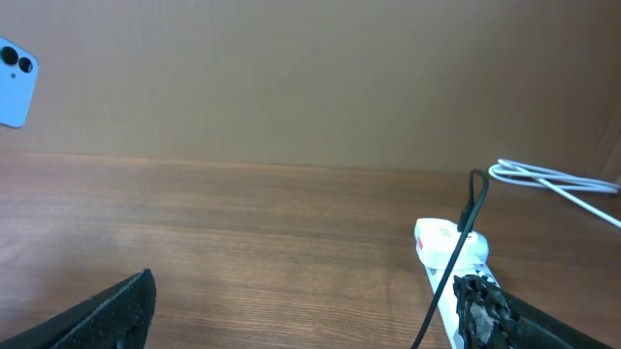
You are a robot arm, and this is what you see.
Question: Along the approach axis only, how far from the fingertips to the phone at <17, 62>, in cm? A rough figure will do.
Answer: It's 21 centimeters.

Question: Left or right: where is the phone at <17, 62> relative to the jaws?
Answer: Left, no doubt.

